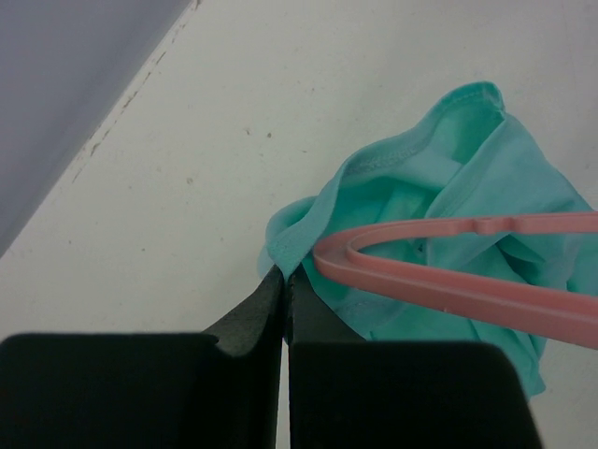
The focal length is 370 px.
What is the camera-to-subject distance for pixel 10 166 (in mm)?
457

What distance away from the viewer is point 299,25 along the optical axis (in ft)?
1.410

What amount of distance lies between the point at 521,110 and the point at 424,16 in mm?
148

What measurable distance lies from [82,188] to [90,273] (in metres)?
0.112

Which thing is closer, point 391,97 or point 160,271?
point 391,97

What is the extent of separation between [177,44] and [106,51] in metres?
0.090

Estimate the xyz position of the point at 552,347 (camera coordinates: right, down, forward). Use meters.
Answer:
(0.220, 0.107, 0.320)

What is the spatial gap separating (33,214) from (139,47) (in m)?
0.265

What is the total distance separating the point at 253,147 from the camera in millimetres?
419

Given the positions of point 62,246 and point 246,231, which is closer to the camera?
point 246,231

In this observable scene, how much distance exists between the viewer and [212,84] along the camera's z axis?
17.54 inches

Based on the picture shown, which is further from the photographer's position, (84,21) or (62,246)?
(62,246)

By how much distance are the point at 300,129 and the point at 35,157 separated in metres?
0.354

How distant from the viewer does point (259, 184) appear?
410 mm

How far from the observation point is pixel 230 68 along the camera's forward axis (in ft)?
1.453

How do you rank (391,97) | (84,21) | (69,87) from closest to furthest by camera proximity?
1. (391,97)
2. (84,21)
3. (69,87)

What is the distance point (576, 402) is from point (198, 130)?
1.539 feet

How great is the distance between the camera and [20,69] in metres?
0.401

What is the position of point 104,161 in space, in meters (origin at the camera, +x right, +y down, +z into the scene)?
(-0.259, -0.085, 0.466)

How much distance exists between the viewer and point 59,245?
18.22 inches

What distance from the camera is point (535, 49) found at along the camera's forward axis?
0.362 meters

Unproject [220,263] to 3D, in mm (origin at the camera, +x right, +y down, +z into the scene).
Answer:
(-94, 40, 406)

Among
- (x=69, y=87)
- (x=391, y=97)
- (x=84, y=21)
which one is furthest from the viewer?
(x=69, y=87)
